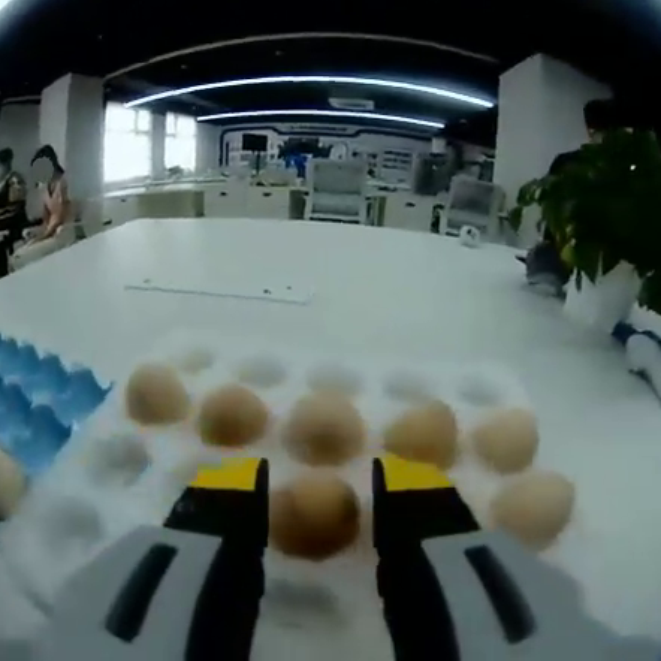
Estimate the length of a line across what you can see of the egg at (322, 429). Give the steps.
Actual span ≈ 4.1 cm
Opposite edges: (284, 429), (364, 429)
Span in pixels = 364 − 284 = 80 px
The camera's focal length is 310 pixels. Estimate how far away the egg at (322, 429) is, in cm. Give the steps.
Depth = focal length × actual span ÷ span in pixels = 310 × 4.1 ÷ 80 = 15.9 cm
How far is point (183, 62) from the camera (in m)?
3.043
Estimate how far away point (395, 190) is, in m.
2.778
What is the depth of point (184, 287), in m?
0.424
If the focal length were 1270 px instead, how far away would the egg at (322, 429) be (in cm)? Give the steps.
Depth = focal length × actual span ÷ span in pixels = 1270 × 4.1 ÷ 80 = 65.1 cm
